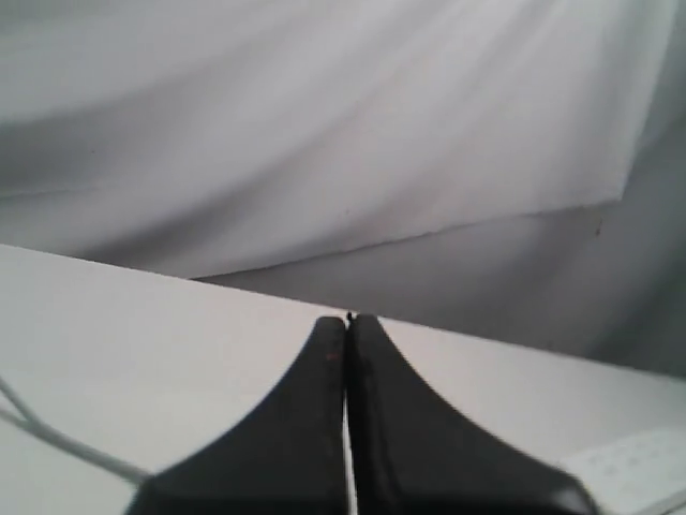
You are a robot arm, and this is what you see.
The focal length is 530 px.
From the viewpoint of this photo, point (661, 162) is 101.4 centimetres away.
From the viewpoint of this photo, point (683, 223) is 107.0 centimetres away.
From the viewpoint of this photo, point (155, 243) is 89.1 centimetres away.
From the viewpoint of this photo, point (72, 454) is 38.4 centimetres away.
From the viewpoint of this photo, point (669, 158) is 101.1 centimetres away.
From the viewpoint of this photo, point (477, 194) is 98.8 centimetres away.
